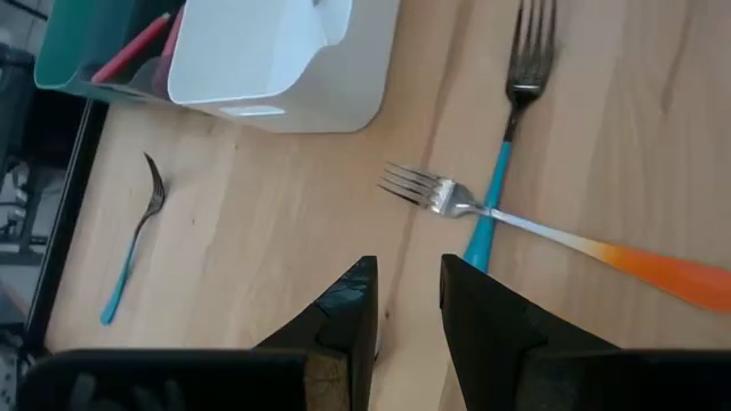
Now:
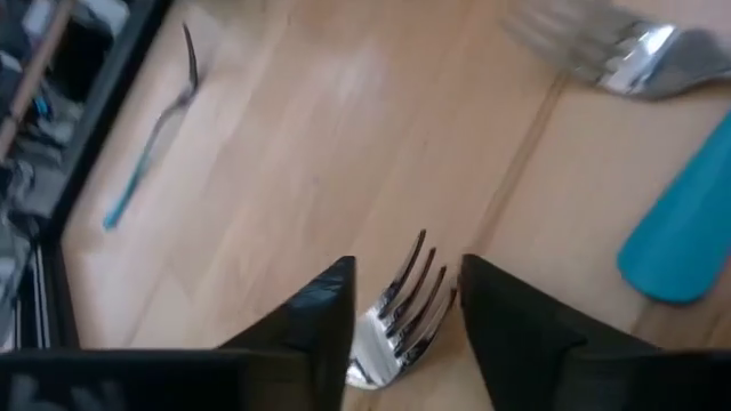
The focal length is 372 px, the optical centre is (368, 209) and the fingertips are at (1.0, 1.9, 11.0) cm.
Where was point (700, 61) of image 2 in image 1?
[465, 198]
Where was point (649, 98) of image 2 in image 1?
[449, 216]
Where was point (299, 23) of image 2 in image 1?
[246, 149]
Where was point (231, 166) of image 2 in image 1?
[219, 258]
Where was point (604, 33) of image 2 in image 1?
[427, 182]
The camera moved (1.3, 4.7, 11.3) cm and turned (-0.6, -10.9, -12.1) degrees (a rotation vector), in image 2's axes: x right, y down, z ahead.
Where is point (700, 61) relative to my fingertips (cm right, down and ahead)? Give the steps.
Match in image 1: (465, 198)
Lens distortion: small
With the camera's turn undone = (465, 198) rotated by (0.6, 10.9, 12.1) degrees = (546, 223)
Disparity in y = 223 − 61 = 162 px
Pixels from centre = 223 − 209 = 14 px
Depth = (focal length × move down − pixels from centre × move ahead) / disparity = (372 × 4.7 − 14 × 11.3) / 162 = (1748.4 − 158.2) / 162 = 1590.2 / 162 = 9.8 cm
Right of the camera ≈ 8.9 cm
Down from the camera ≈ -4.0 cm
Offset = (right, down, depth) − fingertips = (8.9, -4.0, 9.8) − (1.0, 1.9, 11.0) = (7.9, -5.9, -1.2) cm
Would closing now pinch that exact spot? no
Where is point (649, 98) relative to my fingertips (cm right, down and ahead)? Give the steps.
Match in image 1: (449, 216)
Lens distortion: small
With the camera's turn undone = (449, 216) rotated by (0.6, 10.9, 12.1) degrees = (524, 238)
Disparity in y = 238 − 98 = 140 px
Pixels from centre = 238 − 209 = 29 px
Depth = (focal length × move down − pixels from centre × move ahead) / disparity = (372 × 4.7 − 29 × 11.3) / 140 = (1748.4 − 327.7) / 140 = 1420.7 / 140 = 10.1 cm
Right of the camera = (x − centre x) × depth / focal length = (649 − 368) × 10.1 / 372 = 7.6 cm
Down from the camera = (y − centre y) × depth / focal length = (98 − 209) × 10.1 / 372 = -3.0 cm
Offset = (right, down, depth) − fingertips = (7.6, -3.0, 10.1) − (1.0, 1.9, 11.0) = (6.6, -4.9, -0.9) cm
Would closing now pinch that exact spot? no
